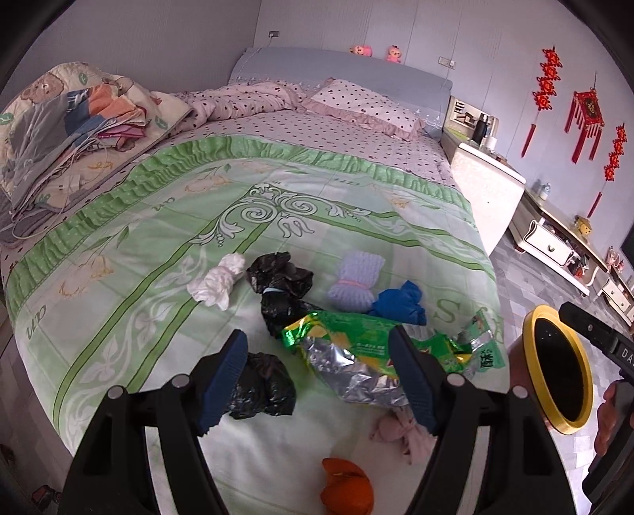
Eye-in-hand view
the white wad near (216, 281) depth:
27.5 centimetres
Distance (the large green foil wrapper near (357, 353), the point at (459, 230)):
46.3 centimetres
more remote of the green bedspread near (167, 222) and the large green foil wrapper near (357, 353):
The green bedspread
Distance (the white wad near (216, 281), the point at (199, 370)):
21.3 centimetres
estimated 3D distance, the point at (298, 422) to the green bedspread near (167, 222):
39.6 centimetres
